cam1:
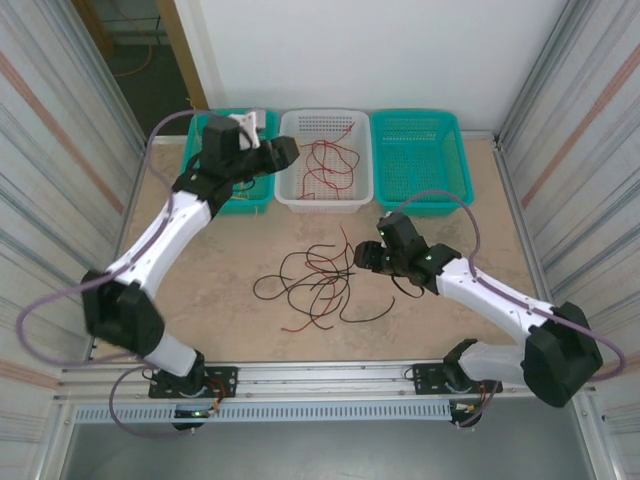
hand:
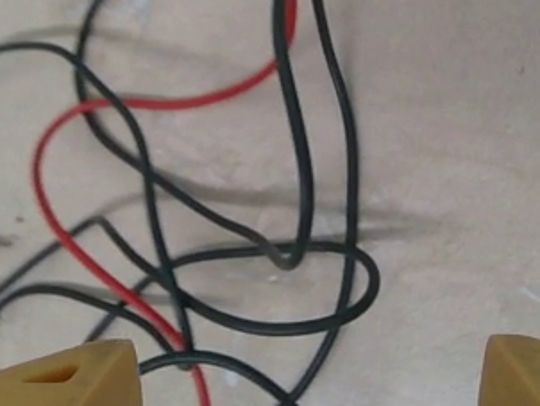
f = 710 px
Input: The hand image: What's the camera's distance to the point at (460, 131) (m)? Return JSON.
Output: {"value_m": 0.19}
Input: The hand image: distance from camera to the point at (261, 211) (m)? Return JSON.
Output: {"value_m": 0.22}
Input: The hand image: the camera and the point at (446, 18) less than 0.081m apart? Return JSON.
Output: {"value": false}
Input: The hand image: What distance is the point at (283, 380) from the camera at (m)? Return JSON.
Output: {"value_m": 0.22}
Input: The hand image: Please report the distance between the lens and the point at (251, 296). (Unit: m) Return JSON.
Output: {"value_m": 0.23}
